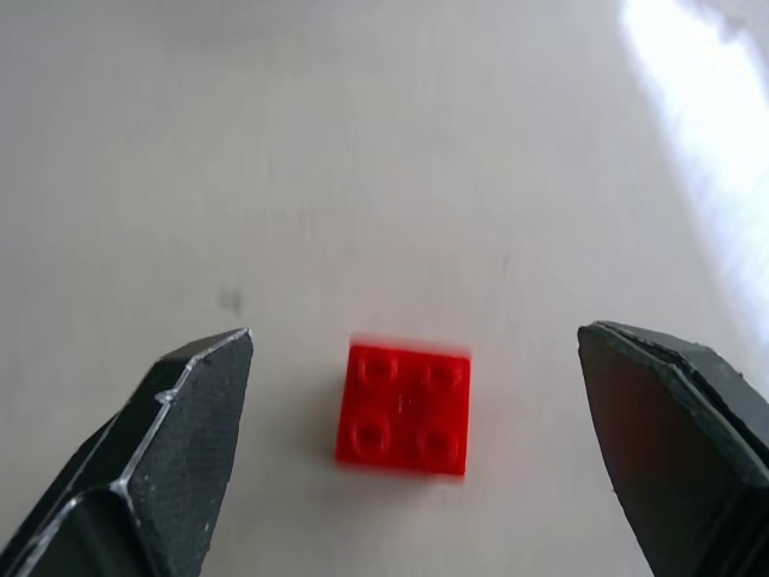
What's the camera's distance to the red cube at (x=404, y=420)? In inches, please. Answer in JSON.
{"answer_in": 4.6}

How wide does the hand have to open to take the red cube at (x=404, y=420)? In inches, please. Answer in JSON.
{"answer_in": 1.2}

